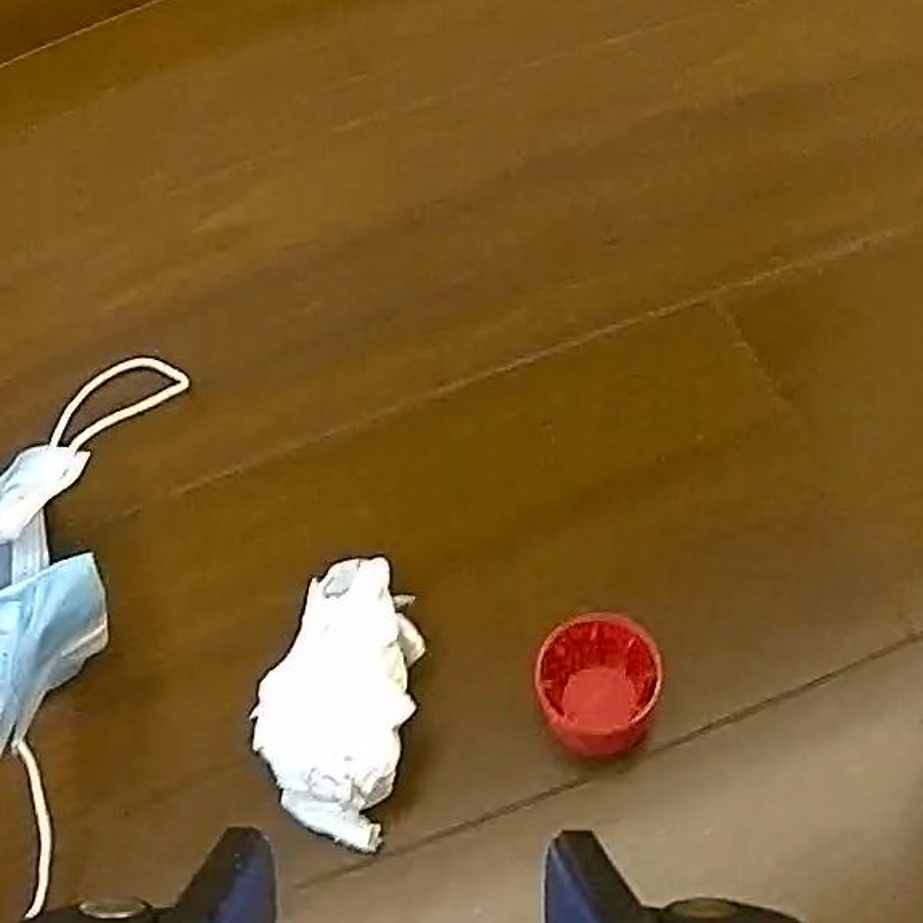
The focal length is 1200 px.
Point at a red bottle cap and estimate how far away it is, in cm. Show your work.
Pixel: (600, 680)
Endpoints: (534, 687), (661, 687)
Span in the image = 661 - 534 = 127 px
Physical span ≈ 3.6 cm
Depth = focal length · physical span / span in the image = 1200 · 3.6 / 127 = 34.0 cm
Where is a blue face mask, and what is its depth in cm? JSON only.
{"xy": [21, 610], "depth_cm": 32.4}
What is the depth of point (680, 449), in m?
0.381
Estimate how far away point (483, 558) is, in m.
0.374
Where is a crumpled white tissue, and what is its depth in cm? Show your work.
Pixel: (340, 693)
Endpoints: (303, 828), (373, 556)
Span in the image = √((373 - 303)² + (828 - 556)²) = 281 px
Physical span ≈ 8.0 cm
Depth = focal length · physical span / span in the image = 1200 · 8.0 / 281 = 34.2 cm
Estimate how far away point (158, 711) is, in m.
0.368
